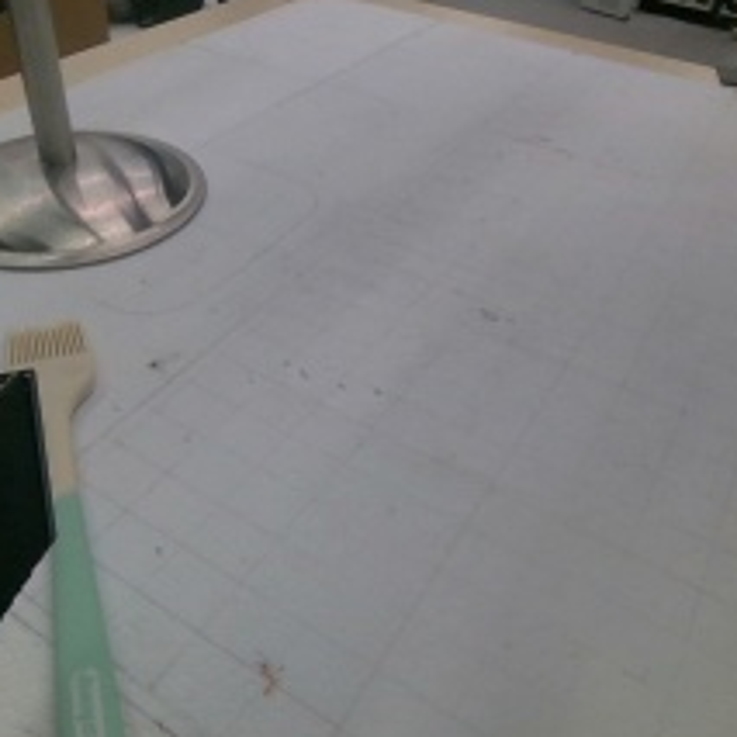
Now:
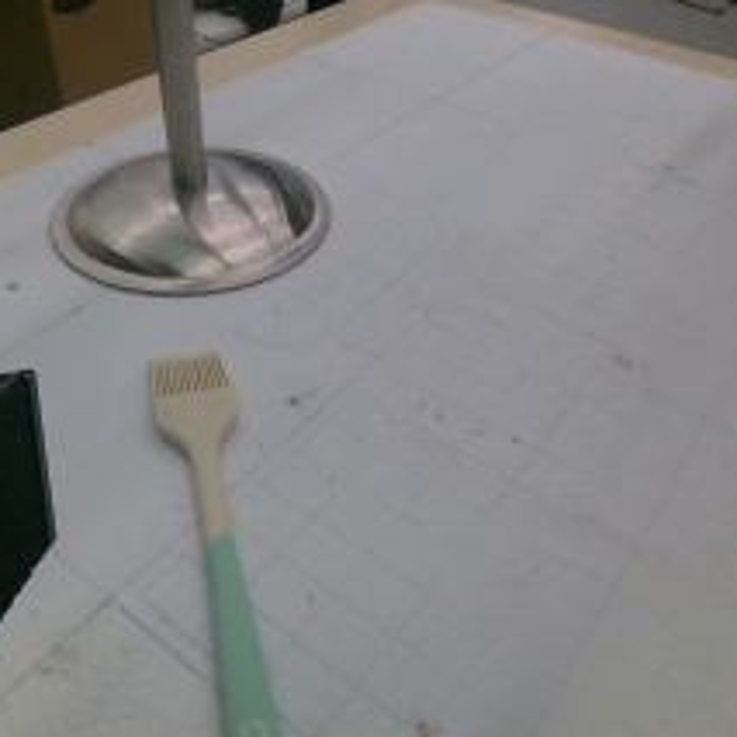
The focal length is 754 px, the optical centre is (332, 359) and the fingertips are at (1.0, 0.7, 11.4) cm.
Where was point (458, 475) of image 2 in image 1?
[317, 427]
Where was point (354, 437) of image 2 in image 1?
[215, 396]
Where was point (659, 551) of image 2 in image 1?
[513, 488]
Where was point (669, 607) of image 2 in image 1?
[520, 538]
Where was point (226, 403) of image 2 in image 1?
[83, 368]
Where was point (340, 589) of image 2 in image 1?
[189, 540]
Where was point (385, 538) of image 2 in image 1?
[239, 489]
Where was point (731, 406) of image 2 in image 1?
[591, 352]
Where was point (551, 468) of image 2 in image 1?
[412, 416]
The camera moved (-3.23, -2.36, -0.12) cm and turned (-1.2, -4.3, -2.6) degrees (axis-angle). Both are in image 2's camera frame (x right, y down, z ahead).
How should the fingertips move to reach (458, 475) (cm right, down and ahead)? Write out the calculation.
In image 1: (317, 427)
Lens distortion: small
Without the rotation = (317, 427) rotated by (1.2, 4.3, 2.6) degrees = (371, 412)
Shift in x = 371 - 458 = -87 px
Pixels from centre = 371 - 332 = 39 px
Depth = (focal length · move right - pixels from centre · move ahead) / shift = (754 · (-3.23) - 39 · (-0.12)) / (-87) = (-2435.42 - (-4.68)) / (-87) = -2430.74 / (-87) = 27.9 cm
Right of the camera = (x - centre x) · depth / focal length = (458 - 332) · 27.9 / 754 = 4.7 cm
Down from the camera = (y - centre y) · depth / focal length = (475 - 359) · 27.9 / 754 = 4.3 cm
Offset = (right, down, depth) - fingertips = (4.7, 4.3, 27.9) - (1.0, 0.7, 11.4) = (3.7, 3.6, 16.5) cm
Would closing now pinch that exact spot? no
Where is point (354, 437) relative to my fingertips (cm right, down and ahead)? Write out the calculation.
In image 1: (215, 396)
Lens distortion: small
Without the rotation = (215, 396) rotated by (1.2, 4.3, 2.6) degrees = (271, 376)
Shift in x = 271 - 354 = -83 px
Pixels from centre = 271 - 332 = -61 px
Depth = (focal length · move right - pixels from centre · move ahead) / shift = (754 · (-3.23) - (-61) · (-0.12)) / (-83) = (-2435.42 - 7.32) / (-83) = -2442.74 / (-83) = 29.4 cm
Right of the camera = (x - centre x) · depth / focal length = (354 - 332) · 29.4 / 754 = 0.9 cm
Down from the camera = (y - centre y) · depth / focal length = (437 - 359) · 29.4 / 754 = 3.0 cm
Offset = (right, down, depth) - fingertips = (0.9, 3.0, 29.4) - (1.0, 0.7, 11.4) = (-0.1, 2.3, 18.0) cm
Would closing now pinch that exact spot? no
